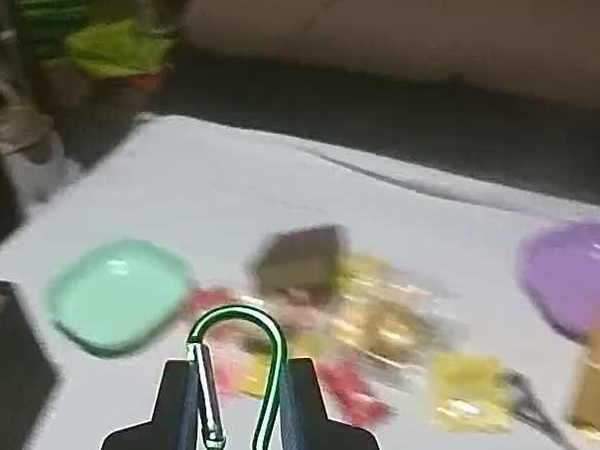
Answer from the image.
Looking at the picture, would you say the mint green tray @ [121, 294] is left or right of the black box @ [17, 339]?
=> right
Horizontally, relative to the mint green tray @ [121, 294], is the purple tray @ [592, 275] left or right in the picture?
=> right
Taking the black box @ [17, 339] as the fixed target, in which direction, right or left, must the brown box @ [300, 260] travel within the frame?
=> left
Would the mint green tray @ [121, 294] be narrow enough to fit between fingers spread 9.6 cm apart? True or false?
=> false
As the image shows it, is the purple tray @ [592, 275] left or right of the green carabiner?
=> right
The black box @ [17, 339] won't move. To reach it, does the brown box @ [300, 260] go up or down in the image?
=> down
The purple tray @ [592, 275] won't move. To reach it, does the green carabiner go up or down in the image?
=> up
